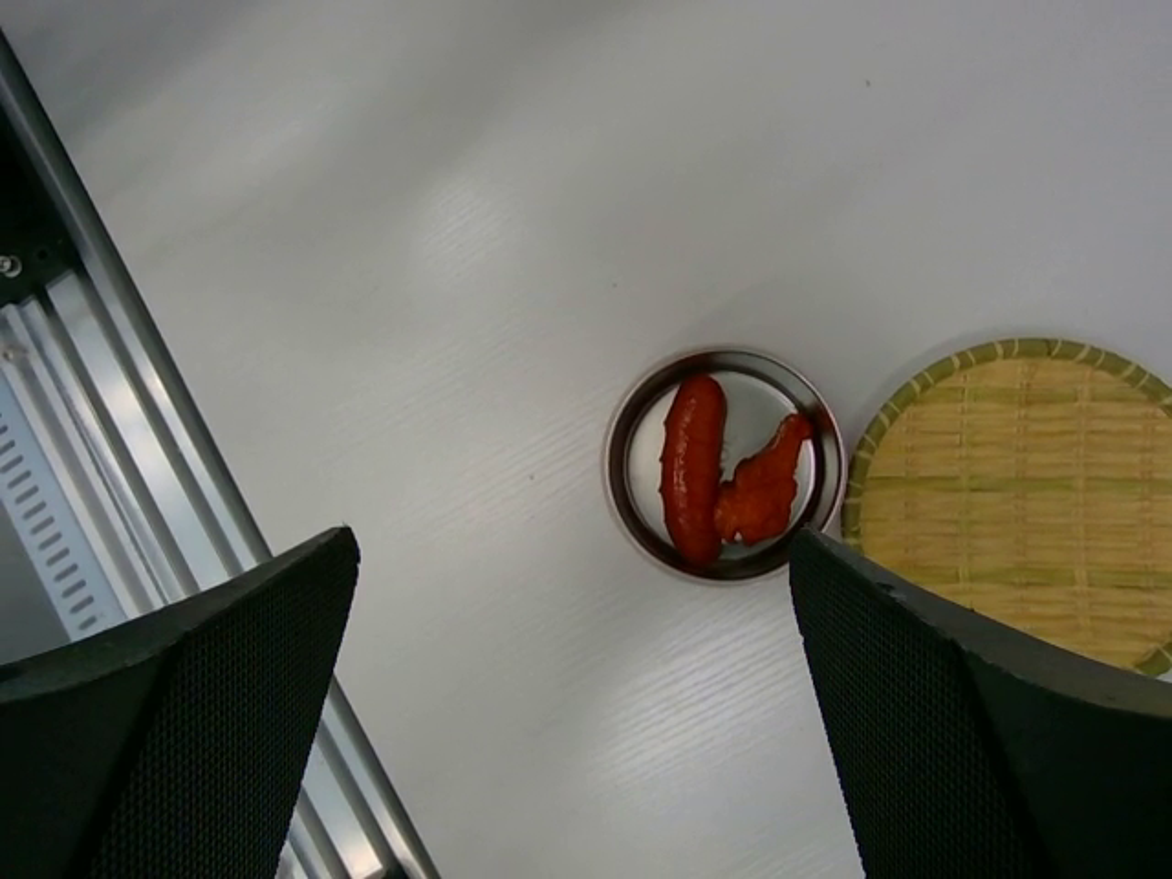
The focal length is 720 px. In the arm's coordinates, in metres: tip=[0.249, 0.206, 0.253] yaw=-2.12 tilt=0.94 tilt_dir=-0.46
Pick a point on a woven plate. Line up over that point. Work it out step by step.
Woven plate: pixel (1011, 486)
Going straight down, the gripper lands at: (619, 514)
Error right in the picture ≈ 0.194 m
Error up in the picture ≈ 0.014 m
Picture right, in the arm's axes = (cos(yaw), sin(yaw)) = (cos(-2.12), sin(-2.12)) = (-0.522, -0.853)
Picture up, in the arm's axes = (-sin(yaw), cos(yaw)) = (0.853, -0.522)
Move = error right · picture right + error up · picture up = 0.194 · (-0.522, -0.853) + 0.014 · (0.853, -0.522) = (-0.089, -0.173) m
Goal = tip + move = (0.249, 0.206) + (-0.089, -0.173) = (0.160, 0.033) m
Length of the move = √((-0.089)² + (-0.173)²) = 0.195 m
Lined up to begin with (within 0.02 m)? 0.195 ≥ 0.02, so no
